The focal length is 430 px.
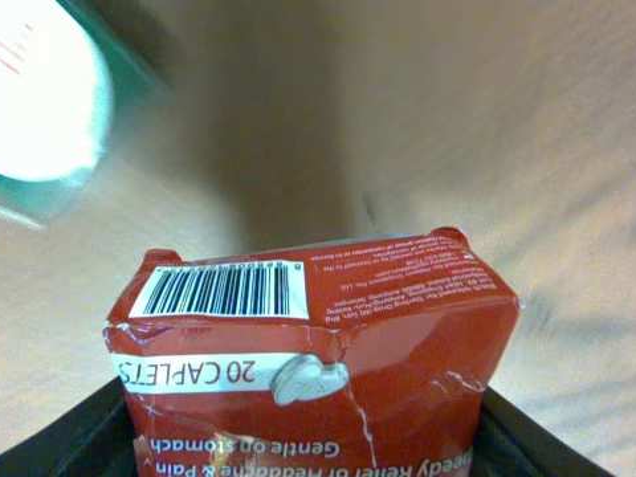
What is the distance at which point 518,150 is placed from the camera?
0.16 meters

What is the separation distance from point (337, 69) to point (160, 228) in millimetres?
85

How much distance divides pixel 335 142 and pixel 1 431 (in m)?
0.18

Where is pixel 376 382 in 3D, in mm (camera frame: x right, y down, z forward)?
(9, 22, 66)

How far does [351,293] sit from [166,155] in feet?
0.35

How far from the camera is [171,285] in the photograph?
2.85 inches

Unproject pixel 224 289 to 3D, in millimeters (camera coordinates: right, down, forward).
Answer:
(-16, 8, 71)

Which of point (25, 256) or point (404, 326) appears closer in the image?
point (404, 326)

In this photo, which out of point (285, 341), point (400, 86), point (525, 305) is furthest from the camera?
point (525, 305)

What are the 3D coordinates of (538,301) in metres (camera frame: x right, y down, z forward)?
(0.087, 0.025, 0.174)

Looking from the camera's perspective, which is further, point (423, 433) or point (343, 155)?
point (343, 155)

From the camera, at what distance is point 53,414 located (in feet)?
0.55

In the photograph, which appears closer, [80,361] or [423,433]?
[423,433]

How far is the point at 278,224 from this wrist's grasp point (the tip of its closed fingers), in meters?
0.08

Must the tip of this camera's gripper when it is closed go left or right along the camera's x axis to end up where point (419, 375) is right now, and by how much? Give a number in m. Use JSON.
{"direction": "right", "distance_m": 0.020}

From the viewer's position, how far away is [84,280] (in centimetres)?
15.8

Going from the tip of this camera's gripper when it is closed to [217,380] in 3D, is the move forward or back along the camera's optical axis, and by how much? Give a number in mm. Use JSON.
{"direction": "back", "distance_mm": 31}

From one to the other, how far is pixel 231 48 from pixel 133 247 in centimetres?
8.0

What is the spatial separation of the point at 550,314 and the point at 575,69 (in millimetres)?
93

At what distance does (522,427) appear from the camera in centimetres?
6.7

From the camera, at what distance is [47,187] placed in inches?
5.89

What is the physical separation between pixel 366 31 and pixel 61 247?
0.441ft

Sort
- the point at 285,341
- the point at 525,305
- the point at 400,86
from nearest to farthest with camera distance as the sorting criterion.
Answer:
the point at 285,341, the point at 400,86, the point at 525,305

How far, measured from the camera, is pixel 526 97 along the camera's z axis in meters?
0.16

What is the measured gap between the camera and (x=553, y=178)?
0.16 metres

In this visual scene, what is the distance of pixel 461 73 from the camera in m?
0.15

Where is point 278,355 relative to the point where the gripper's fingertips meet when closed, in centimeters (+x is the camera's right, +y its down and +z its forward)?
(-0.2, -1.7, -3.1)
